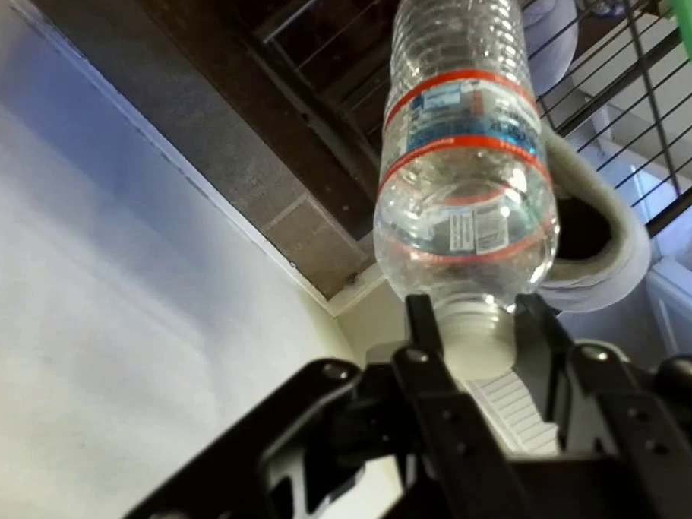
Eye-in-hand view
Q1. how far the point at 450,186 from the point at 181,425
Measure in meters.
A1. Around 0.489 m, point to point.

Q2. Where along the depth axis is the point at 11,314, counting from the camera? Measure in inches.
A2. Around 19.0 in.

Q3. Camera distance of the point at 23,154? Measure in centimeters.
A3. The depth is 71.8 cm.

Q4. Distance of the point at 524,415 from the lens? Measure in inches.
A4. 65.0 in or so.

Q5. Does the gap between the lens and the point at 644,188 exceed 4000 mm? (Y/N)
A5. N

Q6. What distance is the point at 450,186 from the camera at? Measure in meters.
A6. It's about 0.173 m away.

